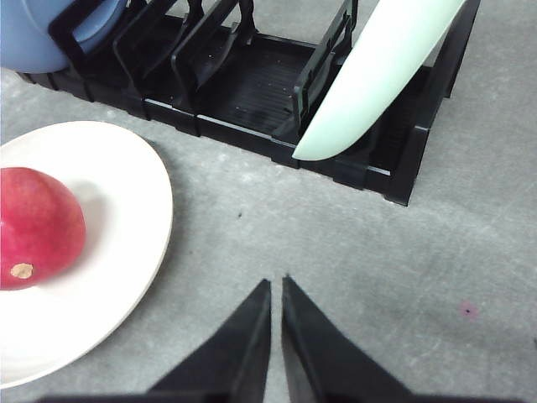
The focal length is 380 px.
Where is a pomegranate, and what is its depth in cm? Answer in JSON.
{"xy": [44, 227], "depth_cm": 23.0}
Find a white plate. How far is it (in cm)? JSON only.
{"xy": [54, 319], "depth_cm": 25.9}
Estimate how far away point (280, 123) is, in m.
0.307
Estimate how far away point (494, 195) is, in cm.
25.6
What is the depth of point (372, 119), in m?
0.183
